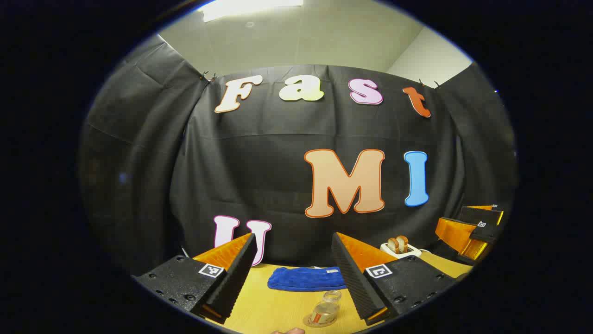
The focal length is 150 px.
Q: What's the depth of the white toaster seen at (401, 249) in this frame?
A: 36.0cm
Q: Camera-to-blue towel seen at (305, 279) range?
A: 42.1cm
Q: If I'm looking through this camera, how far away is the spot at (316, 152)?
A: 59.1cm
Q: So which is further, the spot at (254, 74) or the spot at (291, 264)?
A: The spot at (254, 74)
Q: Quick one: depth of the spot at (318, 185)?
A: 58.2cm
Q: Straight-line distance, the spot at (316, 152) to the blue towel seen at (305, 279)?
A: 58.8cm
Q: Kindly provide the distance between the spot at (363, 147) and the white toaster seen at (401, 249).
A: 50.8cm
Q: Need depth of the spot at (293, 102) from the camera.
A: 64.9cm
